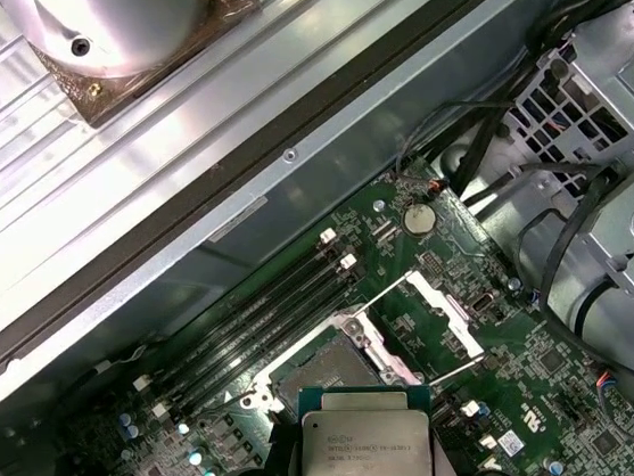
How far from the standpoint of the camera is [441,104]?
0.26 m

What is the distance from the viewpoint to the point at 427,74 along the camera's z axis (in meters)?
0.17

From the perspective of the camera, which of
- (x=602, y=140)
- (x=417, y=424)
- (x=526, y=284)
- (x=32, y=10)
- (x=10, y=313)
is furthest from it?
(x=10, y=313)

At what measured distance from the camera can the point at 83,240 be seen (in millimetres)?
332

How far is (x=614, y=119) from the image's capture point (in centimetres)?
22.3

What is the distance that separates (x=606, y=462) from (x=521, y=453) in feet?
0.17

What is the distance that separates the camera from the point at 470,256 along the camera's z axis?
29.1 centimetres

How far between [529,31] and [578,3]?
27mm

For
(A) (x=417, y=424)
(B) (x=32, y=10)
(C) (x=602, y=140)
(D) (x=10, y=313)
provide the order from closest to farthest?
(A) (x=417, y=424) → (C) (x=602, y=140) → (B) (x=32, y=10) → (D) (x=10, y=313)

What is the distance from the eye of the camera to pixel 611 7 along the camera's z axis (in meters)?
0.22

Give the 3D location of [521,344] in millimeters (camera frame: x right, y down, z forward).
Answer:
(131, 68, 280)

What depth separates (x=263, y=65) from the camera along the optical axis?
13.33 inches

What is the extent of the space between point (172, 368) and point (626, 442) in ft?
0.95

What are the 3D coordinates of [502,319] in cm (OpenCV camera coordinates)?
(11.9, 5.2, 28.1)

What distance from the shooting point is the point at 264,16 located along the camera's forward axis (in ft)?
1.12

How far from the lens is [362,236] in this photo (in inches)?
11.72

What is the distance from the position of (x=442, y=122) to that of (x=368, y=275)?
10.9cm

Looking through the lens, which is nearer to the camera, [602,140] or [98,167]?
[602,140]

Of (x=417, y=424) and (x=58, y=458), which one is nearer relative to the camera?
(x=417, y=424)

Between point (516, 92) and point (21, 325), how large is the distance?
0.28m

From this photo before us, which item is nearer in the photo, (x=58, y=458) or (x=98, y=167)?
(x=58, y=458)

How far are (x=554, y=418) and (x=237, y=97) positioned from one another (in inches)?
12.12

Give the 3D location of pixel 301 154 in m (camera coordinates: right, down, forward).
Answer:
(-0.005, -0.028, 0.153)
